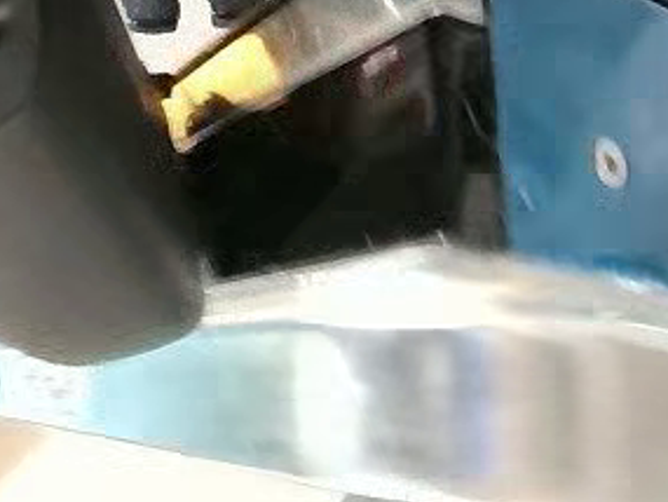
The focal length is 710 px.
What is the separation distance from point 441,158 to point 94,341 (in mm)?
52

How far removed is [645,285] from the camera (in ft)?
0.399

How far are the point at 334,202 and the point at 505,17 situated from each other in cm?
3.5

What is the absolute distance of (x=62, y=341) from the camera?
90mm

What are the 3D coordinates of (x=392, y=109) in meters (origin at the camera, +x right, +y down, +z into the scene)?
(0.008, -0.020, 0.102)

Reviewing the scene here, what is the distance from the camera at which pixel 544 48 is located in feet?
0.362

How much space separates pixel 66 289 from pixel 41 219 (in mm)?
13

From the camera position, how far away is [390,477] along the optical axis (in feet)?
0.361

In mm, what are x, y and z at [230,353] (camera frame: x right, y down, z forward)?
(-17, 17, 118)

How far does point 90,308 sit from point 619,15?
10.4 cm

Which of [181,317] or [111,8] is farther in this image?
[181,317]

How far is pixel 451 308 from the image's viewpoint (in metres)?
0.099

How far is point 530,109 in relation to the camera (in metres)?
0.104

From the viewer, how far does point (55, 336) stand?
89 mm

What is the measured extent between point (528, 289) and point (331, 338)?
0.027 meters

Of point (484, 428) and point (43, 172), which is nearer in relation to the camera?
point (43, 172)

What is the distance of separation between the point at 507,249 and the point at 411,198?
1.4cm

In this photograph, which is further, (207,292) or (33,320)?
(207,292)

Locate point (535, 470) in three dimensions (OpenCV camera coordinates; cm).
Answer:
(2.6, 2.9, 11.0)

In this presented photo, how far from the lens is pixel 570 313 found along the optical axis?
106 millimetres

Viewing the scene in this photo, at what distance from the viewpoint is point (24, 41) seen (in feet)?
0.183
